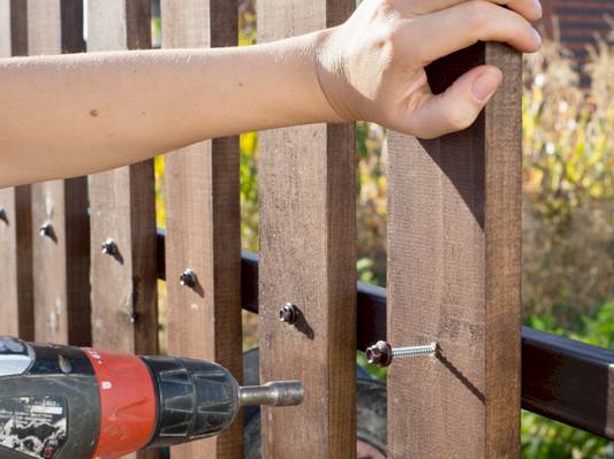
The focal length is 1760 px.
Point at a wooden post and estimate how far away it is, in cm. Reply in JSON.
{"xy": [460, 278], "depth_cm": 102.6}
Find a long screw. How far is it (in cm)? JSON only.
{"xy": [391, 353], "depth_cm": 104.2}
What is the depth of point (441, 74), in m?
1.006
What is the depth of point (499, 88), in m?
0.989
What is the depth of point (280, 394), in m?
1.042
